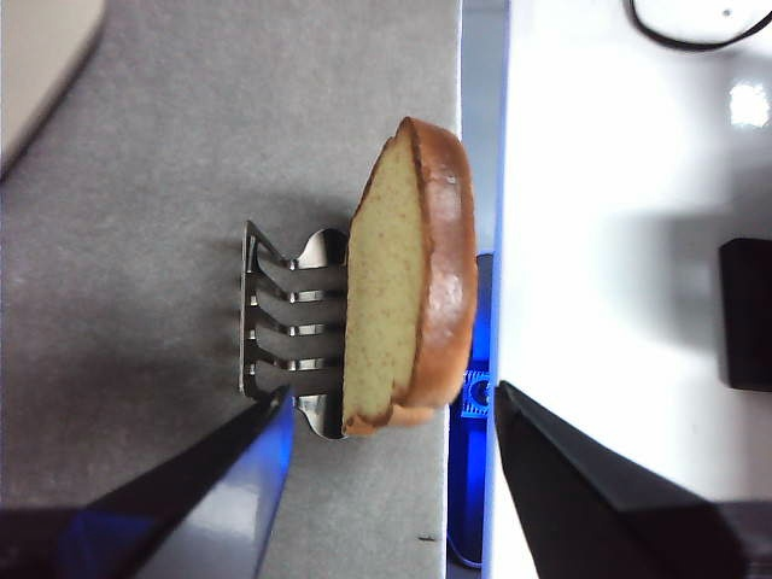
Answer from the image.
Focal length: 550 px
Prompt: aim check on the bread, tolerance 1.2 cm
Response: No

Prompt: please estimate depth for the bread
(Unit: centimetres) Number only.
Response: 18

